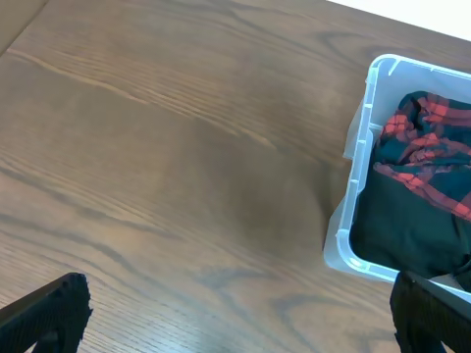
Is the plaid shirt at 461,150 positioned to the left or right of the gripper in this frame?
Answer:
right
How far ahead of the fingertips is the plaid shirt at 461,150, measured along the gripper's pointing direction? I need it in cm. Just the number.
Answer:
29.6
My fingers need to get to the container at 400,75. Left or right, up or down, forward or back, by how much each? I need it in cm.
Answer:
right: 21.9, up: 1.0, forward: 36.3
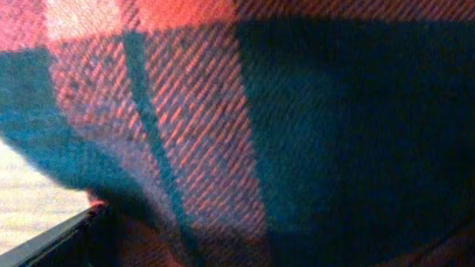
My fingers need to get to the plaid shirt at 315,61. Left or right, up or down, forward or back, by how much each? I need it in cm.
Answer:
right: 0.5, up: 4.9, back: 1.2
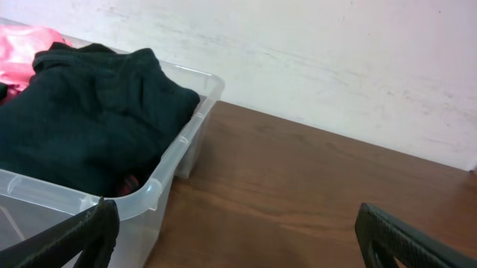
My fingers need to get to the pink garment at 25,40. Left or right, up or down, forward or back, by how much each? I need it in cm.
Answer:
left: 27.5, up: 5.1, forward: 25.8
